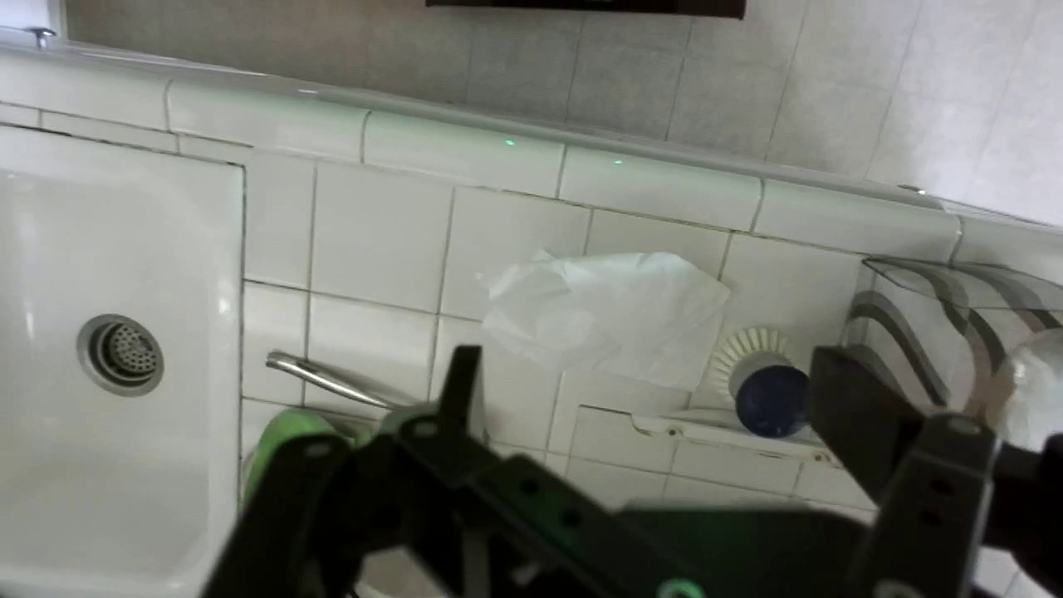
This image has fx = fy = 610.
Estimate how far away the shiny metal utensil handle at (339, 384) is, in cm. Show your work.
True size ≈ 12.4 cm
Edge pixels: (267, 355), (400, 408)
Size in the image = √((400 − 267)² + (408 − 355)²) = 143 px
Depth = focal length × true size / size in the image = 610 × 12.4 / 143 = 52.9 cm
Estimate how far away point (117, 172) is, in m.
0.492
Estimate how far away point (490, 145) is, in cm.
47.4
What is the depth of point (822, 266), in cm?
49.3
